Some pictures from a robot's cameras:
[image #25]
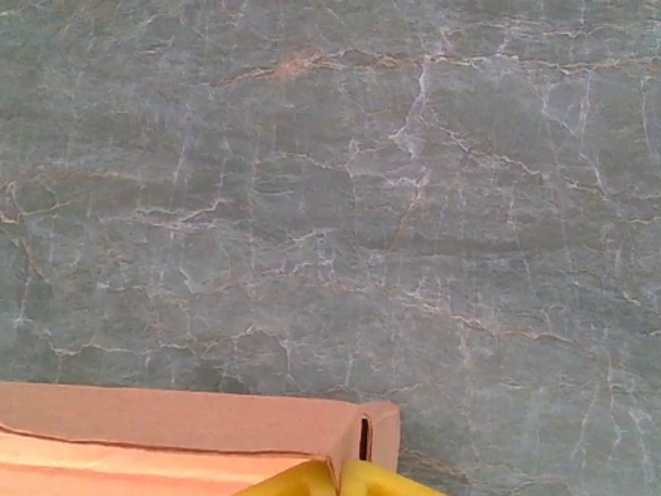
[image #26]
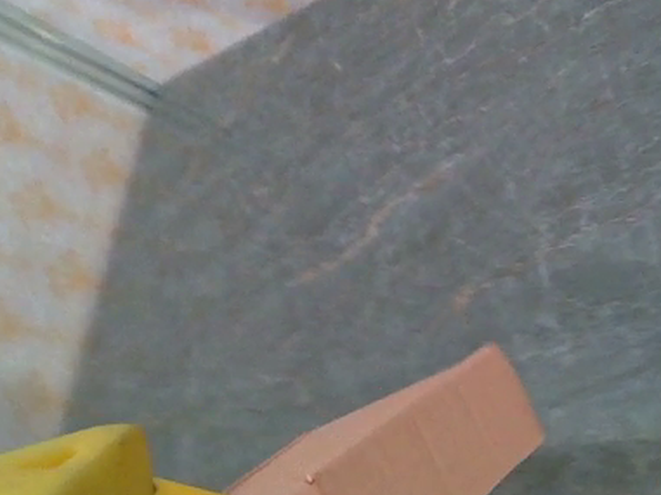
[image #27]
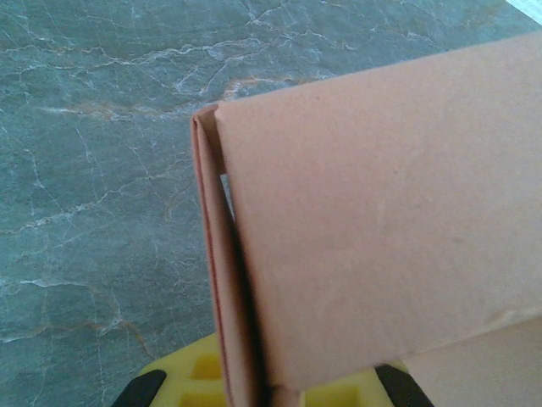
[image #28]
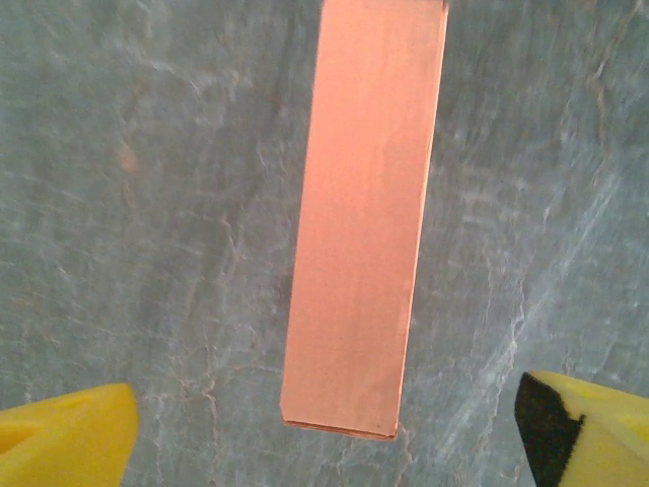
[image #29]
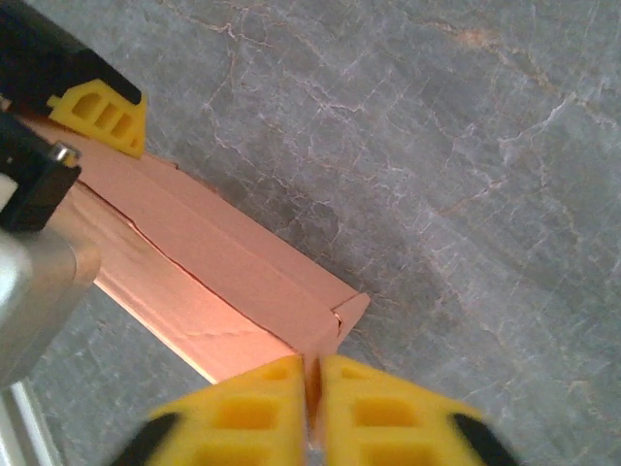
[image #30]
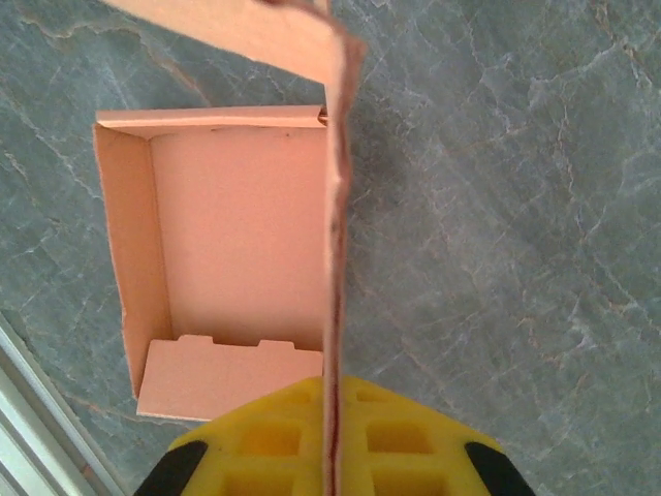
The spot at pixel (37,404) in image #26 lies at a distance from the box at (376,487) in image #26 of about 70.4 centimetres.
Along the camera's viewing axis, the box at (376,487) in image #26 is 21.7 centimetres out.
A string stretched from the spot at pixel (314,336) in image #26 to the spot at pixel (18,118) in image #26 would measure 51.8 centimetres.
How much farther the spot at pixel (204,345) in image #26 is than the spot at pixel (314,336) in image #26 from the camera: 11.1 centimetres.
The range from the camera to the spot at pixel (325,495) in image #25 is 7.7 centimetres.
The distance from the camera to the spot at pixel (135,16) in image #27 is 18.8 centimetres.
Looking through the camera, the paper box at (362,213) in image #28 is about 13.3 centimetres away.
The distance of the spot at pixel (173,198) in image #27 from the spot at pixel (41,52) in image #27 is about 9.4 centimetres.
